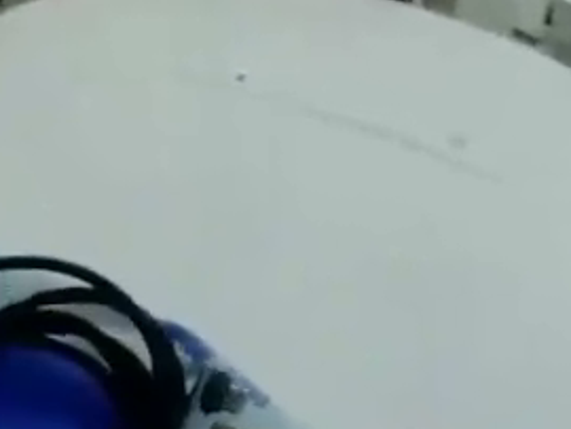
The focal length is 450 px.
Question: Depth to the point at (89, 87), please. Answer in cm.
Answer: 37cm

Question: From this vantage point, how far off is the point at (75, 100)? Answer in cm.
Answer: 35cm

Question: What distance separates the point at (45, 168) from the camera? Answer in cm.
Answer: 27cm

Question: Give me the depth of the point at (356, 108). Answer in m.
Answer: 0.38m

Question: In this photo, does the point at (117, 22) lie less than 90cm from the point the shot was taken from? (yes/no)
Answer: Yes

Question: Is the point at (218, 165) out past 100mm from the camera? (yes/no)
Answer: Yes

